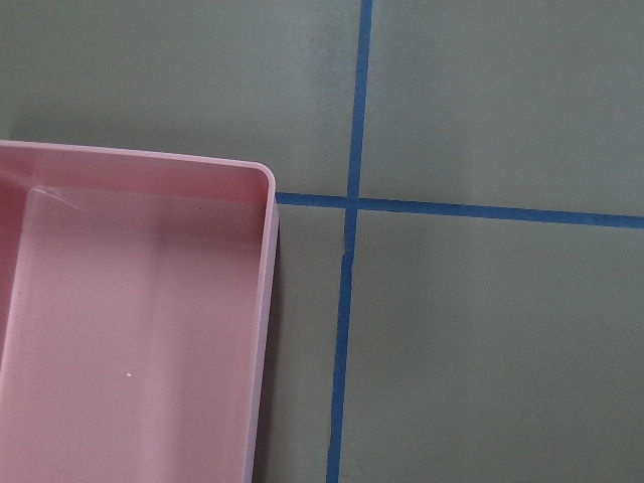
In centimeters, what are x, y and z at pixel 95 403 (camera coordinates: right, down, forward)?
(-19.3, 13.8, 39.4)

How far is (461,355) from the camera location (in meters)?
0.395

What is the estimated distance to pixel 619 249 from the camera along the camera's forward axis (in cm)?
40.3

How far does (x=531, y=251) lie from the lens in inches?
15.89

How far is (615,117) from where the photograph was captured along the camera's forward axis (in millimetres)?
415

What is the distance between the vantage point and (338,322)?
0.400 meters

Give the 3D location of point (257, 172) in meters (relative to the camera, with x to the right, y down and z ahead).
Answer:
(-0.045, -0.046, 0.316)

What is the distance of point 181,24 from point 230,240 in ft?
0.686

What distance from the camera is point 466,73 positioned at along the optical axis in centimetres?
42.2

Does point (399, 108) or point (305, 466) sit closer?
point (305, 466)

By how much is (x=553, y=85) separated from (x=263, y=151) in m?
0.269

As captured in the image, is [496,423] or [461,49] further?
[461,49]

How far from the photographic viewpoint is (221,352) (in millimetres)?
396

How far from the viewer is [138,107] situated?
1.390 ft

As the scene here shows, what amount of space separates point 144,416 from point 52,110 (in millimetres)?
286

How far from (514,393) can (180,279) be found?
300 mm

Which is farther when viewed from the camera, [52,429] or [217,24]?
[217,24]

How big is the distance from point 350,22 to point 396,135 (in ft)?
0.378

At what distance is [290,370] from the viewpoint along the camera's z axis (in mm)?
396

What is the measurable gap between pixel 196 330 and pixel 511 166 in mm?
310

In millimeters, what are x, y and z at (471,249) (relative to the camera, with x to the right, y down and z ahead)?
(129, 8, 405)
